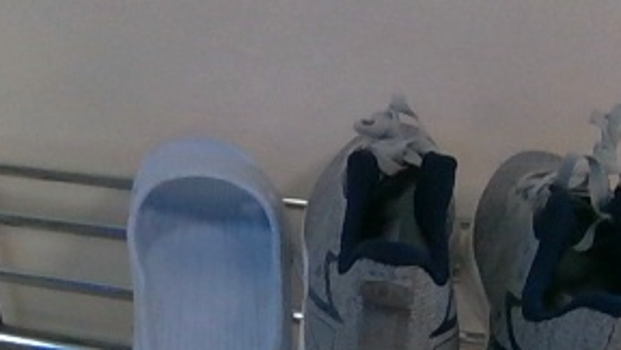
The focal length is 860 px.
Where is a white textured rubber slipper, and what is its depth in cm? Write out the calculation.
Location: (208, 238)
Endpoints: (131, 281), (282, 275)
Apparent span = √((282 − 131)² + (281 − 275)²) = 151 px
Actual span ≈ 8.7 cm
Depth = focal length × actual span ÷ apparent span = 860 × 8.7 ÷ 151 = 49.5 cm
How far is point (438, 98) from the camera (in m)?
0.551
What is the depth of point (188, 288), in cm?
47.8
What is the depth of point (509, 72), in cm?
53.4
